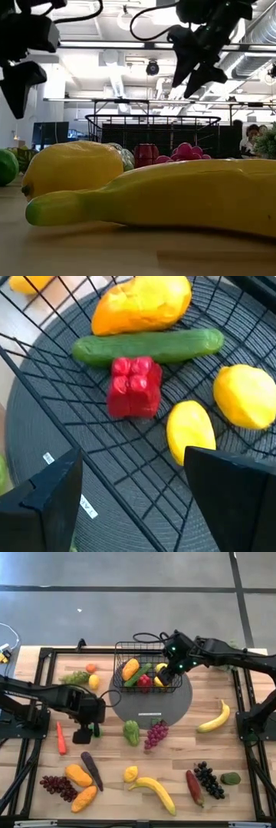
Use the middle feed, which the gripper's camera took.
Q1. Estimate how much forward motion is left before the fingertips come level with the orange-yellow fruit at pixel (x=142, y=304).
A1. about 19 cm

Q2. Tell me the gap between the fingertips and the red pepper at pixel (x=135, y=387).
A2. about 13 cm

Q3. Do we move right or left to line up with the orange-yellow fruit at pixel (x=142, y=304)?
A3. right

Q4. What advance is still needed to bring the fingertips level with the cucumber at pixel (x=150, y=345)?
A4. about 18 cm

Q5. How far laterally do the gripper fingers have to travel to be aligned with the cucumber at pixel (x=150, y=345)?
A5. 3 cm to the right

